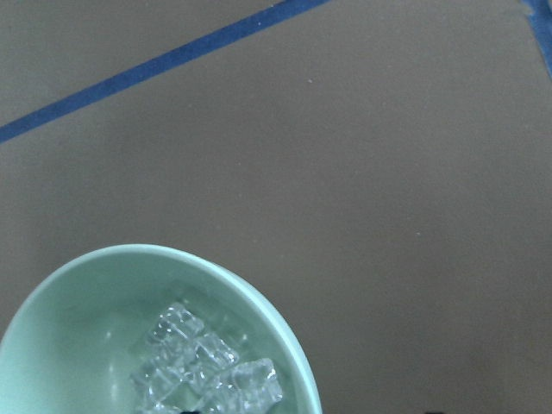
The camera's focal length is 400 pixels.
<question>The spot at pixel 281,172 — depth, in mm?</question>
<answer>191 mm</answer>
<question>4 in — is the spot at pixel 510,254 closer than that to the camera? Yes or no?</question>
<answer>no</answer>
